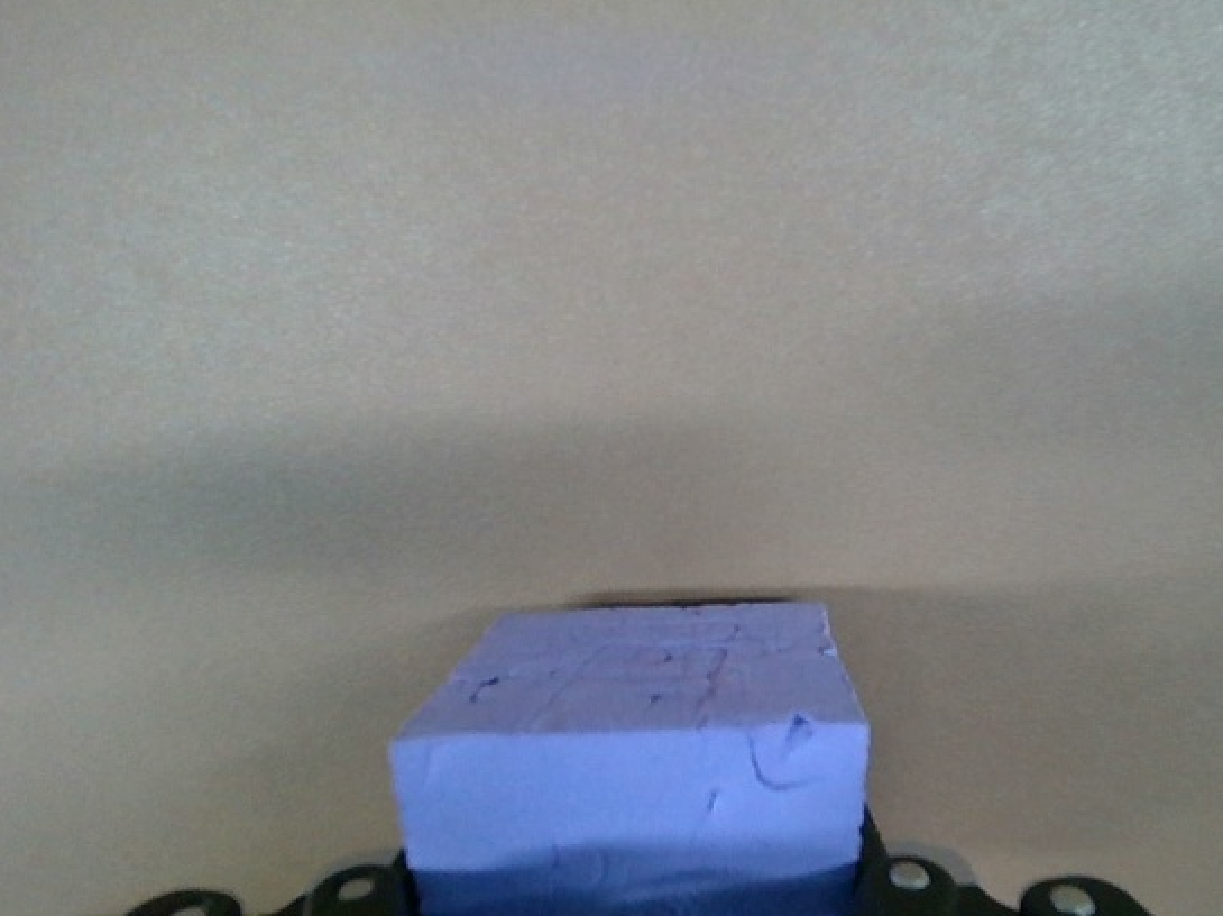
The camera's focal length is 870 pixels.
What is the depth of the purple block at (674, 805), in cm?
11.3
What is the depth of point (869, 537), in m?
0.177
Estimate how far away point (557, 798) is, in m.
0.110
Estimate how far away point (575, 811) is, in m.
0.110
